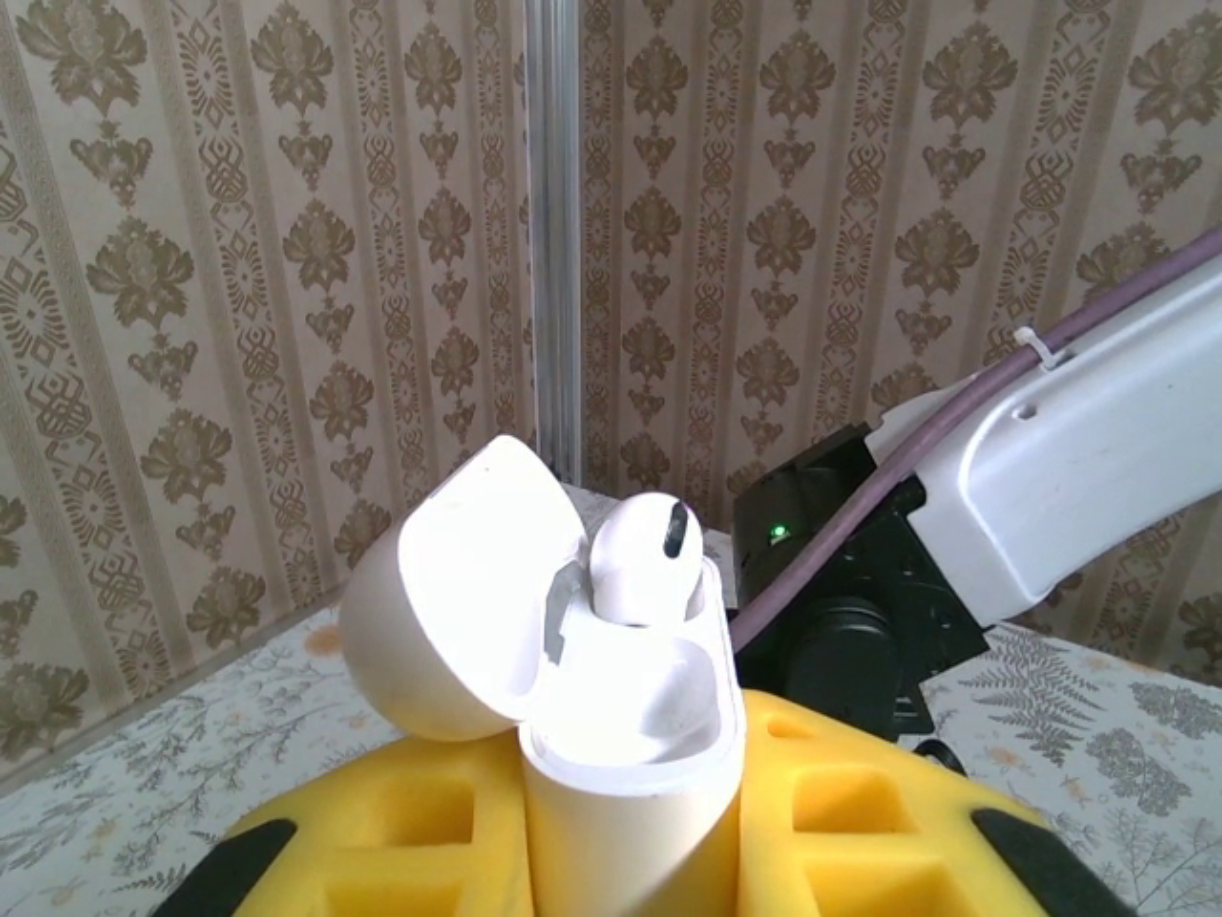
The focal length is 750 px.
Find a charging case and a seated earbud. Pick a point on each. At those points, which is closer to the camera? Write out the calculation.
Charging case: at (627, 831), depth ≈ 6.1 cm
Seated earbud: at (642, 558), depth ≈ 9.3 cm
Comparison: 6.1 < 9.3
Closer to the camera: charging case
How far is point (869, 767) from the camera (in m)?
0.069
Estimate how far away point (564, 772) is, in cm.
6.3
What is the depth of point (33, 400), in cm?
46.4
